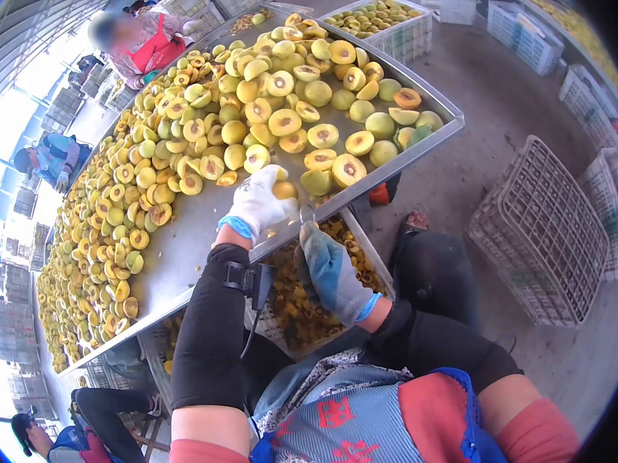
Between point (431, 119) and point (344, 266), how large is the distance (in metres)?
0.33

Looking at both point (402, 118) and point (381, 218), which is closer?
point (402, 118)

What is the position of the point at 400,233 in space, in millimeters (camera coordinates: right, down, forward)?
(287, 6, 709)

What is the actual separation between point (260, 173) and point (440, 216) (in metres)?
0.66

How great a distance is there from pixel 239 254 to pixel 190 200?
0.34 m

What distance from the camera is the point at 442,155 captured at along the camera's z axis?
0.79 m

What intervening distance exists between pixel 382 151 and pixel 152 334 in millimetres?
918

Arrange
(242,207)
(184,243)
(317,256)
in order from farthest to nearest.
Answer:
(184,243) → (242,207) → (317,256)

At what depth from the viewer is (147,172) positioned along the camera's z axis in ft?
1.75

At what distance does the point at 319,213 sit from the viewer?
14.60 inches

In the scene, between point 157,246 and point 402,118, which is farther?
point 157,246

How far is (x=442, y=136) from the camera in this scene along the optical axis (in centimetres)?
34.1

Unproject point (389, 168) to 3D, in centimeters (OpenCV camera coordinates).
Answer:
(13.1, -9.9, 35.7)

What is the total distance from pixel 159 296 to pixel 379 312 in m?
0.52

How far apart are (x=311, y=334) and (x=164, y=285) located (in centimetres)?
40.7

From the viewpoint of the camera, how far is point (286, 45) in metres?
0.44

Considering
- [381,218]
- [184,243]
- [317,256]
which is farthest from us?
[381,218]

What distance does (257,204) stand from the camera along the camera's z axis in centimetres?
36.0

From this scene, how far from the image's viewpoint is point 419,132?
14.90 inches

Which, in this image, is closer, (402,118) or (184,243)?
(402,118)

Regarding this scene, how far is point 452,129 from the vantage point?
1.103 feet

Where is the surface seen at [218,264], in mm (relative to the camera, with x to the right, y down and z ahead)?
(-118, 44, 295)

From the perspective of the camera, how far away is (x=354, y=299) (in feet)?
0.91
